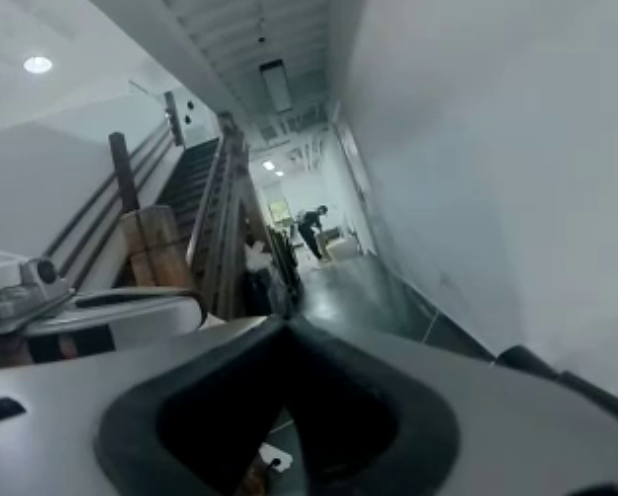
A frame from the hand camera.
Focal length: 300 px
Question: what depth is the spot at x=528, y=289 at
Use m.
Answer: About 1.001 metres.

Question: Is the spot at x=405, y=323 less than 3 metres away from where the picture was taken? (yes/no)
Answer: yes

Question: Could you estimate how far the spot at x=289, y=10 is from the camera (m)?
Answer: Somewhere near 1.825 metres.

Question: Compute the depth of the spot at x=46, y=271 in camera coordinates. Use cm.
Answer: Approximately 17.6 centimetres.

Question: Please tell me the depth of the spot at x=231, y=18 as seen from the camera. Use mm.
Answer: Roughly 1708 millimetres.

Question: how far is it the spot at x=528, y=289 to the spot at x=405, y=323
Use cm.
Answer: roughly 149.7 centimetres

